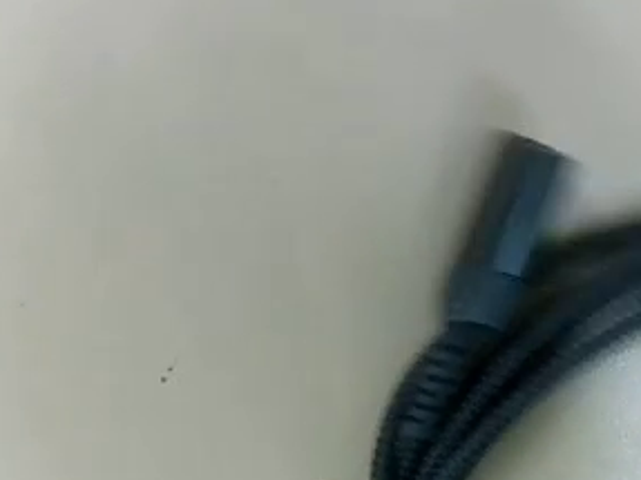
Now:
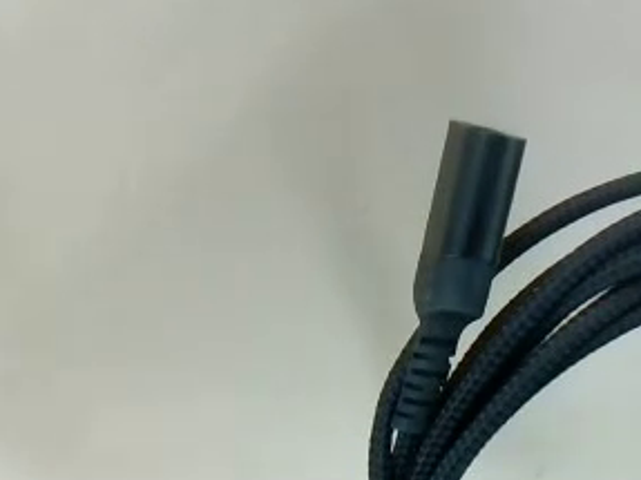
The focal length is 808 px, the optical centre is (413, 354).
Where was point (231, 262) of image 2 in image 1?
out of view
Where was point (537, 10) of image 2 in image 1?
[259, 28]
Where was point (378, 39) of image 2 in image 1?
[26, 207]
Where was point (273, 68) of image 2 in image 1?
out of view
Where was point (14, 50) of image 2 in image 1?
out of view
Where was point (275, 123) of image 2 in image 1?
out of view
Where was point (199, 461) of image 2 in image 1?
out of view
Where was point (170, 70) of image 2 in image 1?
out of view
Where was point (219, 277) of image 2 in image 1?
out of view
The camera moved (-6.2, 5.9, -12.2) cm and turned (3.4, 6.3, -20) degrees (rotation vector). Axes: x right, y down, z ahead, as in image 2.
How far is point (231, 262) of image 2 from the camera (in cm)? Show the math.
Same point in image 1: out of view, so can't triangulate
Depth by eye ≈ 27.2 cm
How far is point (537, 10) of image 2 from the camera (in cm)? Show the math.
Same point in image 1: (259, 28)
Lens distortion: too large to triangulate
Depth by eye ≈ 25.1 cm
